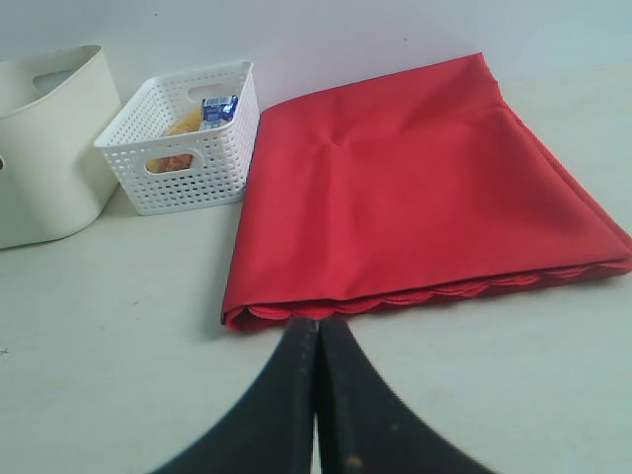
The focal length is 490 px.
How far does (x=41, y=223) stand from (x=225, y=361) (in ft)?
0.950

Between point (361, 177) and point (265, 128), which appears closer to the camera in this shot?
point (361, 177)

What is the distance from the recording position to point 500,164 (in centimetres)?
46.2

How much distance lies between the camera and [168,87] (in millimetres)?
657

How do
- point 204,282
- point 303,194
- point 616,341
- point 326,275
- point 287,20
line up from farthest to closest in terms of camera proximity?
1. point 287,20
2. point 303,194
3. point 204,282
4. point 326,275
5. point 616,341

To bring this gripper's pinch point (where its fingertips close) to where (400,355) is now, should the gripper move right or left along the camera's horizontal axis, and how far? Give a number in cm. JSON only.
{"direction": "right", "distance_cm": 5.8}

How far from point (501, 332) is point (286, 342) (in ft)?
0.870

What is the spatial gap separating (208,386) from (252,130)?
0.336 metres

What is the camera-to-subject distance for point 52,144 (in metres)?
0.479

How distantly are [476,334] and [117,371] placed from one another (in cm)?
25.7

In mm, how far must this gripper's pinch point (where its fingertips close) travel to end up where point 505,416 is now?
209

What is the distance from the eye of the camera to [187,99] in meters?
0.665

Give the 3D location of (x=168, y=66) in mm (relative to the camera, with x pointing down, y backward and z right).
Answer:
(-200, -649, -194)

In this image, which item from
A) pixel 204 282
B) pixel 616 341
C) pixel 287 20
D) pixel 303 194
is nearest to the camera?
pixel 616 341

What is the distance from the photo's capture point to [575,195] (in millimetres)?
389

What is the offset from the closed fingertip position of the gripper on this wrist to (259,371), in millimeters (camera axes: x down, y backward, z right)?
(74, -215, -37)

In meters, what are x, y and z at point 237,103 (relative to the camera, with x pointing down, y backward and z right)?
(-0.128, -0.545, -0.086)

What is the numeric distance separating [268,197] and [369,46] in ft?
0.889

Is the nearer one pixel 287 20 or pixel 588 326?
pixel 588 326

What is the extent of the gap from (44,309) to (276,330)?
0.220 metres

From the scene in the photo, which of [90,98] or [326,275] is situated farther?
[90,98]

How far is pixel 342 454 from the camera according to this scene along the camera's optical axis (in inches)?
2.56

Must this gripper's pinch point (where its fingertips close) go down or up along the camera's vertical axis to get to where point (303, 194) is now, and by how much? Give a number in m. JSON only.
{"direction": "up", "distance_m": 0.056}

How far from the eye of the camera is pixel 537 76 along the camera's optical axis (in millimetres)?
648

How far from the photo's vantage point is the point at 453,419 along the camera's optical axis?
0.928 feet

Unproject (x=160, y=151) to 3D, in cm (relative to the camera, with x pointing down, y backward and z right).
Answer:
(-6.6, -48.5, -15.3)

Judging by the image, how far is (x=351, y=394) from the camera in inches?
3.21
